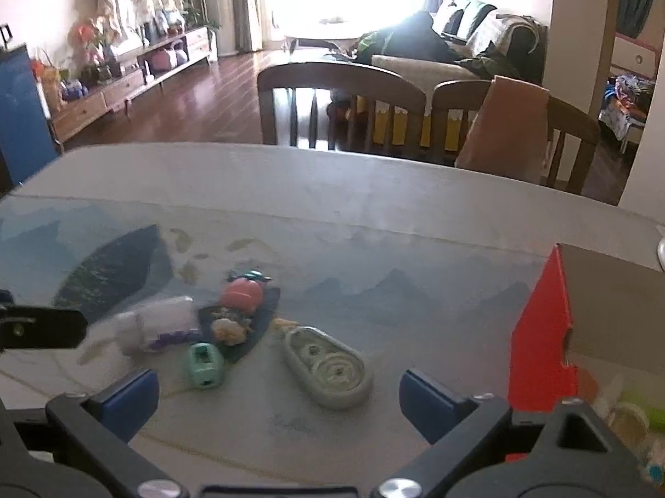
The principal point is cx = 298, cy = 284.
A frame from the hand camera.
Query: Report the vector from the camera to the grey correction-tape dispenser as three numbers in mm, with axes x right, y down, z forward.
Result: (34, 65, 298)
Query: In mm, what is the displacement from the camera's optical center to the small teal sharpener? Use the axes x right, y down, z forward.
Result: (-59, 66, 301)
